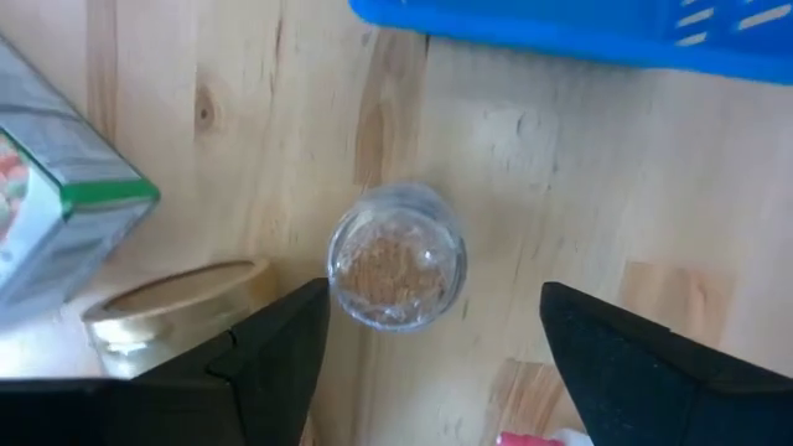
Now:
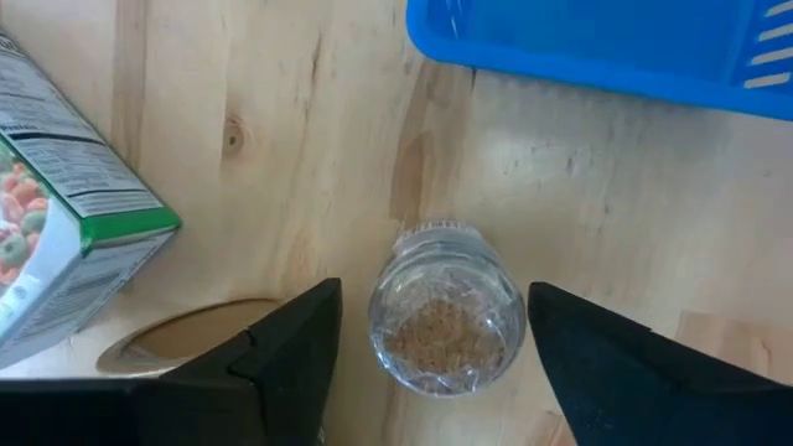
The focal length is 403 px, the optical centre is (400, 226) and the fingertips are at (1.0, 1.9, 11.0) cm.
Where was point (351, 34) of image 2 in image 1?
[311, 8]
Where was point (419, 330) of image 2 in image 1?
[369, 268]
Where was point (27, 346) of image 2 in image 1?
[17, 310]
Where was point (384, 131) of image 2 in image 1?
[346, 101]
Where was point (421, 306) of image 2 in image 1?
[370, 247]
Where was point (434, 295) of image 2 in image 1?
[382, 237]
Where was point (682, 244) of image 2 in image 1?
[624, 198]
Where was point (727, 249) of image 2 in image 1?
[665, 201]
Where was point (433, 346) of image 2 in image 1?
[382, 282]
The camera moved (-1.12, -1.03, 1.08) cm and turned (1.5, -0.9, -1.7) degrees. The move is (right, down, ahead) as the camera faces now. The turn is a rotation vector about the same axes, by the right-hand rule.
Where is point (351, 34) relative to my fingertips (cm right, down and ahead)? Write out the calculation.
Same point in image 1: (311, 8)
Lens distortion: small
Corrected for the turn = (311, 8) rotated by (-1.5, 0.9, 1.7) degrees = (325, 20)
Shift in x = 325 − 351 = -26 px
Pixels from centre = 325 − 400 = -75 px
Depth = (focal length × move right − pixels from centre × move ahead) ÷ shift = (403 × (-1.12) − (-75) × 1.08) ÷ (-26) = (-451.36 − (-81)) ÷ (-26) = -370.36 ÷ (-26) = 14.2 cm
Right of the camera = (x − centre x) × depth ÷ focal length = (351 − 400) × 14.2 ÷ 403 = -1.7 cm
Down from the camera = (y − centre y) × depth ÷ focal length = (34 − 226) × 14.2 ÷ 403 = -6.8 cm
From the fingertips = (right, down, depth) − fingertips = (-1.7, -6.8, 14.2) − (1.0, 1.9, 11.0) = (-2.7, -8.7, 3.2) cm
Would closing now pinch that exact spot? no
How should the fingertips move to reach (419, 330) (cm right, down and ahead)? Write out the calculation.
Same point in image 1: (369, 268)
Lens distortion: small
Corrected for the turn = (369, 268) rotated by (-1.5, 0.9, 1.7) degrees = (374, 278)
Shift in y = 278 − 330 = -52 px
Pixels from centre = 278 − 226 = 52 px
Depth = (focal length × move down − pixels from centre × move ahead) ÷ shift = (403 × (-1.03) − 52 × 1.08) ÷ (-52) = (-415.09 − 56.16) ÷ (-52) = -471.25 ÷ (-52) = 9.1 cm
Right of the camera = (x − centre x) × depth ÷ focal length = (419 − 400) × 9.1 ÷ 403 = 0.4 cm
Down from the camera = (y − centre y) × depth ÷ focal length = (330 − 226) × 9.1 ÷ 403 = 2.3 cm
From the fingertips = (right, down, depth) − fingertips = (0.4, 2.3, 9.1) − (1.0, 1.9, 11.0) = (-0.6, 0.4, -1.9) cm
Would closing now pinch that exact spot? yes
